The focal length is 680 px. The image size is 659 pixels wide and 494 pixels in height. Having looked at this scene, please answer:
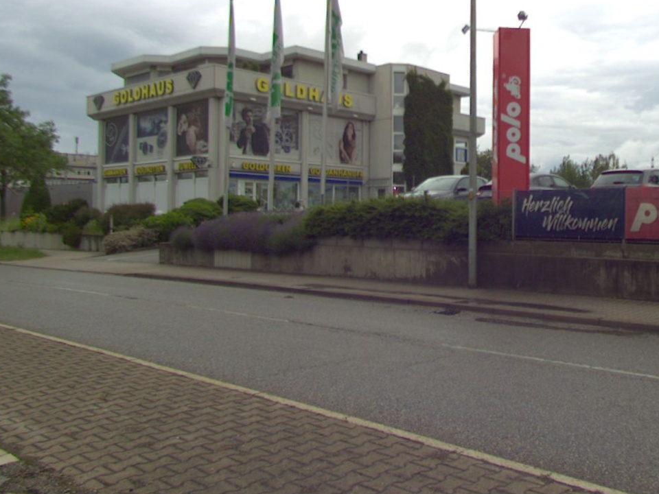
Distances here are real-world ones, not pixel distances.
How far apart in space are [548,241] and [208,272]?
1130 cm

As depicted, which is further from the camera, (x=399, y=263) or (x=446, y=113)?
(x=446, y=113)

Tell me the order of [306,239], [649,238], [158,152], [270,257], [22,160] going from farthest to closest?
[158,152], [22,160], [270,257], [306,239], [649,238]

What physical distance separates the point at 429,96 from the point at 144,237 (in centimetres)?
2554

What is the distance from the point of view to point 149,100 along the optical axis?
47.3 m

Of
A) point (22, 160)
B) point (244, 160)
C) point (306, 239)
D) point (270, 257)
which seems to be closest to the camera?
point (306, 239)

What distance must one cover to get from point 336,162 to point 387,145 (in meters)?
3.88

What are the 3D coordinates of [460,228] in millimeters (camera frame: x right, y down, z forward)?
(2895, -404, 14849)

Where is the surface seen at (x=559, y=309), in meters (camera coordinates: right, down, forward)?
(4.56, 1.22, 13.11)

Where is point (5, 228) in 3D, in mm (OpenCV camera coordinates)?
(-24729, -1546, 57773)

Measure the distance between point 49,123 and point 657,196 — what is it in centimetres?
3216

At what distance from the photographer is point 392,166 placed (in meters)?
49.4

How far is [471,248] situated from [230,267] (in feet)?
31.4

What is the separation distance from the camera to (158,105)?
4673cm

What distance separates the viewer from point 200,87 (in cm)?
4270

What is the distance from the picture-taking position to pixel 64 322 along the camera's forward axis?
35.3 feet

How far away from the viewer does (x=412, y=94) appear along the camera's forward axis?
49173 millimetres

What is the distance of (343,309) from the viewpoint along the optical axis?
1219 cm

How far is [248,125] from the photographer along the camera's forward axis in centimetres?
4412

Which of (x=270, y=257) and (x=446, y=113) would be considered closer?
(x=270, y=257)

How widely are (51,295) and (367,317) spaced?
7479 millimetres

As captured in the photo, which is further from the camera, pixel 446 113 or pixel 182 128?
pixel 446 113

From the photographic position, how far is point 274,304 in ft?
43.7
